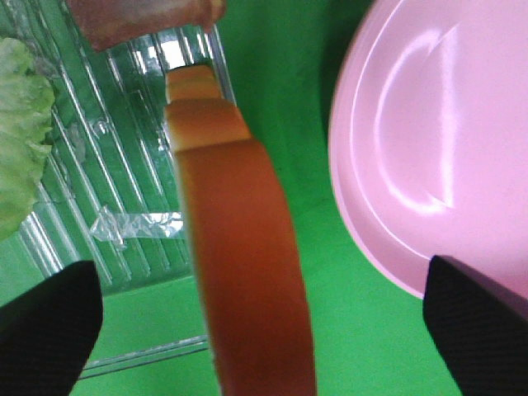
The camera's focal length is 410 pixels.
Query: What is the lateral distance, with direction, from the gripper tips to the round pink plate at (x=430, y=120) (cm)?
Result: right: 8.4 cm
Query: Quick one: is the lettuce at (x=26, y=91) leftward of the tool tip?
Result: yes
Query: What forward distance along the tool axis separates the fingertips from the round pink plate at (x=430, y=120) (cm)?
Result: 9.6 cm
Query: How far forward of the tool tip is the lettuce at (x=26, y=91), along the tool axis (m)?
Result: 0.088 m
